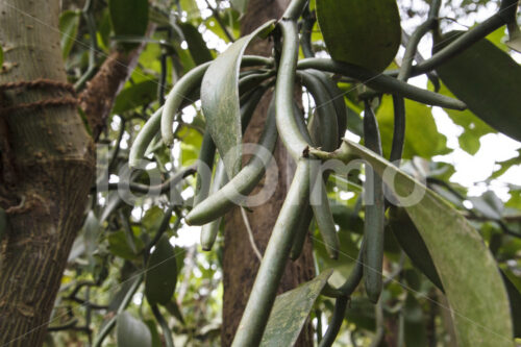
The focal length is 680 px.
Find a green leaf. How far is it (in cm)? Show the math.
Position in the image: (226, 100)
Endpoints: (228, 175), (234, 42)
Apparent size = sqrt((234 - 228)^2 + (175 - 42)^2) = 133 px
True size: about 9.1 cm
Depth = focal length * true size / apparent size = 680 * 9.1 / 133 = 46.5 cm
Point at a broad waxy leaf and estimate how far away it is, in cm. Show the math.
Position in the image: (454, 257)
Endpoints: (348, 141), (509, 345)
Apparent size = sqrt((509 - 348)^2 + (345 - 141)^2) = 260 px
True size: about 13.8 cm
Depth = focal length * true size / apparent size = 680 * 13.8 / 260 = 36.1 cm
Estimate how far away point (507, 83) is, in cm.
62.4
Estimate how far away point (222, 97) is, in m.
0.464
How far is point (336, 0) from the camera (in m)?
0.550
